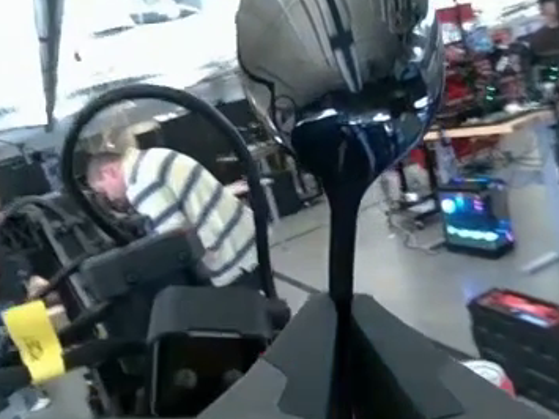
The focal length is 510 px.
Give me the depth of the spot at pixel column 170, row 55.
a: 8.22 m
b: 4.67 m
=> b
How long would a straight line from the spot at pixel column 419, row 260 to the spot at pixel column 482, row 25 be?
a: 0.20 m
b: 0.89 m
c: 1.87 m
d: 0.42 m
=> c
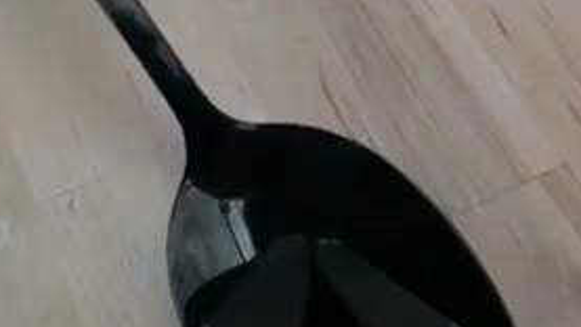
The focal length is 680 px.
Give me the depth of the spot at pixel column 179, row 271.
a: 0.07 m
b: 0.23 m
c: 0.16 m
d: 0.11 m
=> d
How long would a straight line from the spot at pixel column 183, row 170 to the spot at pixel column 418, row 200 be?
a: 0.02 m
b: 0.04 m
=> b
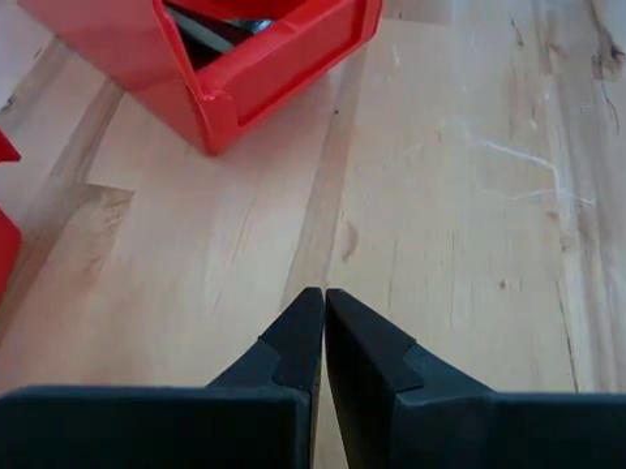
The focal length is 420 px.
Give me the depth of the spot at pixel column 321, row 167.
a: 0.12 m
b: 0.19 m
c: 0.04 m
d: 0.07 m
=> b
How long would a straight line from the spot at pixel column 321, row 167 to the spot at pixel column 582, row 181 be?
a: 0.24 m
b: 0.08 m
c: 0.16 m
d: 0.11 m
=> d
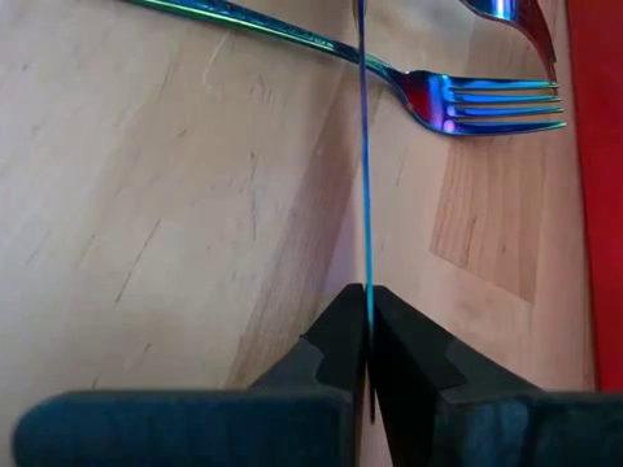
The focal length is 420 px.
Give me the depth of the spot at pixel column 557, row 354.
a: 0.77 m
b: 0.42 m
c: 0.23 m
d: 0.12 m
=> d
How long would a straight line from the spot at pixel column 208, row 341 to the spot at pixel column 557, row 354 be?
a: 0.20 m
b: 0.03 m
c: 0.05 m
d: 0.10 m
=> d
